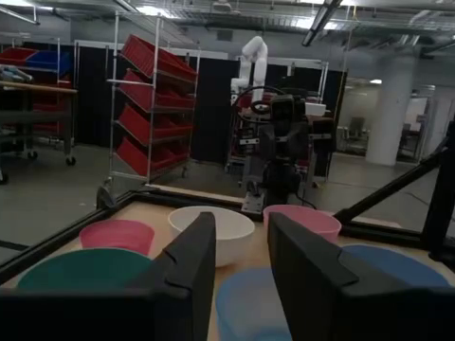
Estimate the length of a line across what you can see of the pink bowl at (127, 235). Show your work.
Real size ≈ 11.3 cm
Edge pixels: (82, 231), (151, 239)
Apparent size = √((151 − 82)² + (239 − 231)²) = 69 px
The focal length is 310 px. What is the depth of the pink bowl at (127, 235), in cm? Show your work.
Distance from the camera = focal length × real size / apparent size = 310 × 11.3 / 69 = 50.8 cm
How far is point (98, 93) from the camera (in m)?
4.11
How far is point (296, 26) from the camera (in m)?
4.22
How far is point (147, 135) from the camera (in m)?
2.97
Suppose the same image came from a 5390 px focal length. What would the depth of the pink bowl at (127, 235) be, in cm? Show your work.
Distance from the camera = focal length × real size / apparent size = 5390 × 11.3 / 69 = 882.7 cm
